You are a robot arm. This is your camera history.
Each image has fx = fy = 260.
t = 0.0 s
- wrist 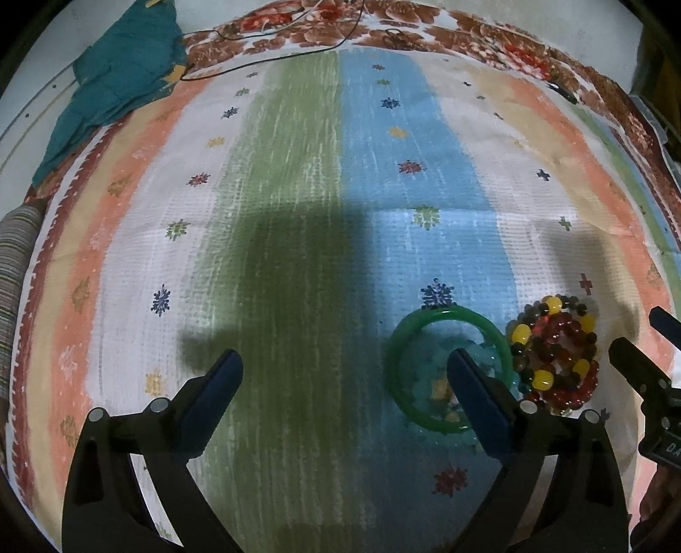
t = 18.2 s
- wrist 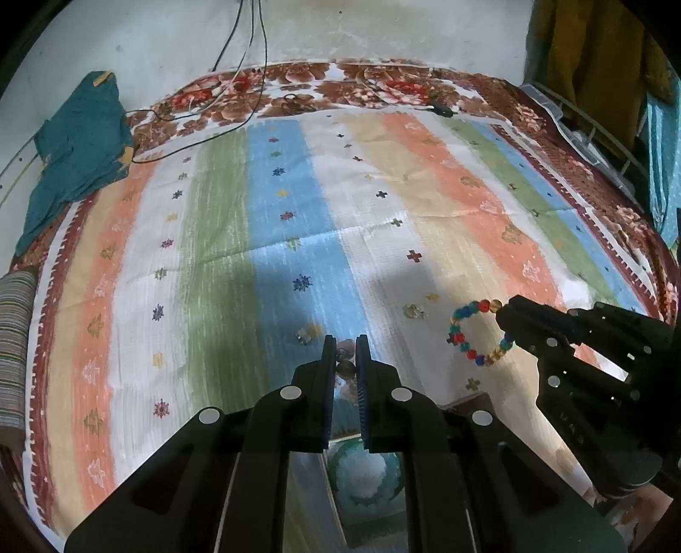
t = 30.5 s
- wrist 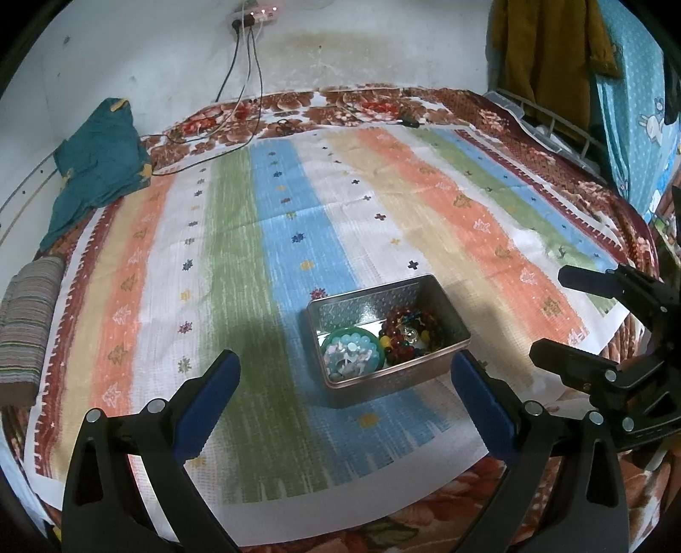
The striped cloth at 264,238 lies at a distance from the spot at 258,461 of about 325 millimeters.
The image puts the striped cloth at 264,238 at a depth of 409 millimeters.
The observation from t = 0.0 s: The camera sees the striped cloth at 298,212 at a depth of 182 millimeters.
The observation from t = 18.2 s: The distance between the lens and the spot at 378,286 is 301 millimeters.
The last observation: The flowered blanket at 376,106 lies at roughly 824 millimeters from the camera.
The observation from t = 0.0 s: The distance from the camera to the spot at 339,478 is 112 millimeters.
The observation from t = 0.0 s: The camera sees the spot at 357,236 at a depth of 173 millimeters.
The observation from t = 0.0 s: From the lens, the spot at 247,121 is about 234 millimeters away.
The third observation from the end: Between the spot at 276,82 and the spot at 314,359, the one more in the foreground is the spot at 314,359.
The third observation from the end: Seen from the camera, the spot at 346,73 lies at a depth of 280 millimeters.
